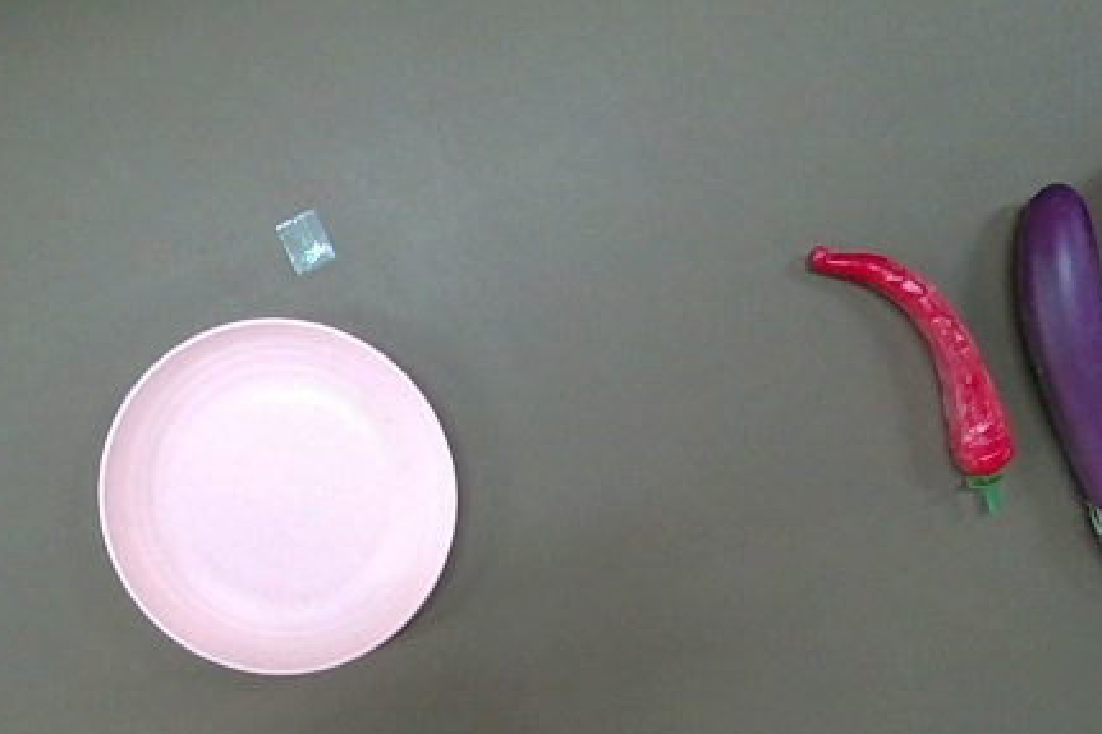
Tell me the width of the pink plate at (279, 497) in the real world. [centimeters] About 19.7 cm across.
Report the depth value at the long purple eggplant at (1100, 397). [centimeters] Depth: 52.8 cm.
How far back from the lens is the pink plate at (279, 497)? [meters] Around 0.561 m.
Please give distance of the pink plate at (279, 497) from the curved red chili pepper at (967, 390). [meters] Looks like 0.383 m.
